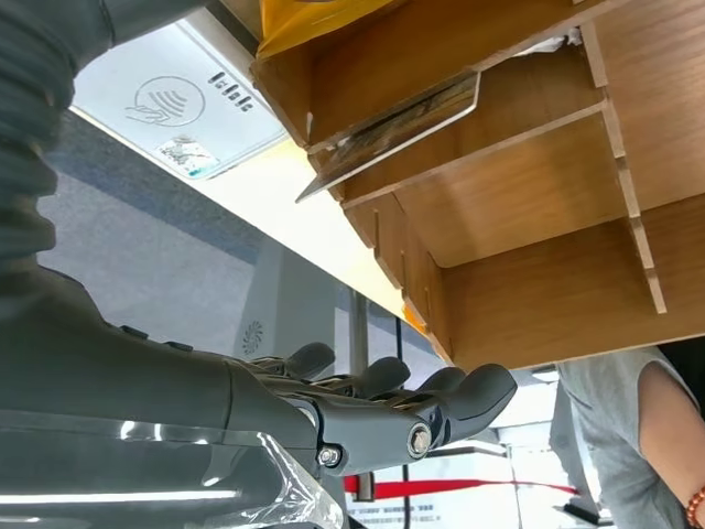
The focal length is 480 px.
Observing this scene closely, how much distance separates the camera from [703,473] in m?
0.341

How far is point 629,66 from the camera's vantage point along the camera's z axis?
162 millimetres

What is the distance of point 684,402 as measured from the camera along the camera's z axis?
1.210ft

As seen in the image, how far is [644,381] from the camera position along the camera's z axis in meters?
0.383

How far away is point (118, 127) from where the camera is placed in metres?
0.226

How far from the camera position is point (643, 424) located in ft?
1.240

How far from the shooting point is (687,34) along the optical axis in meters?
0.153

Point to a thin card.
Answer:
[394,135]

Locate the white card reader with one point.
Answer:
[179, 99]
